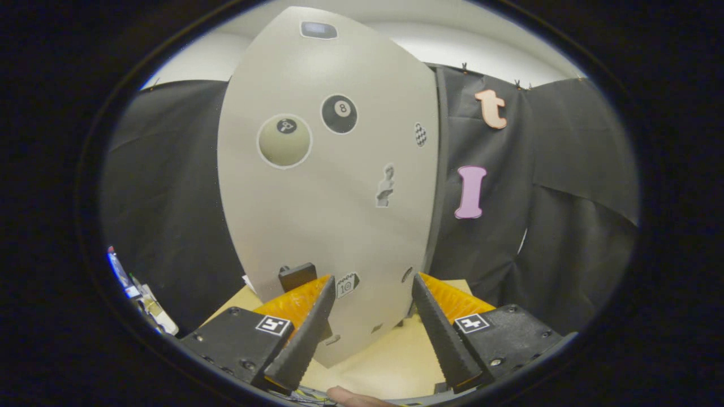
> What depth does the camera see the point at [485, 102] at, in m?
0.644 m
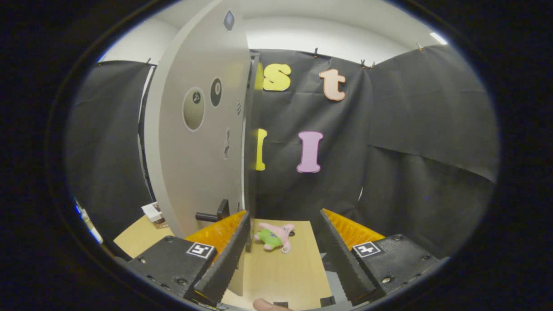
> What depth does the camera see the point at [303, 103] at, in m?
0.836 m
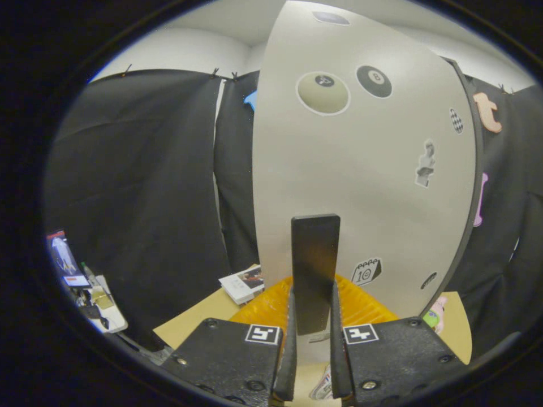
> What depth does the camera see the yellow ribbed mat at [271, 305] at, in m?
0.094 m
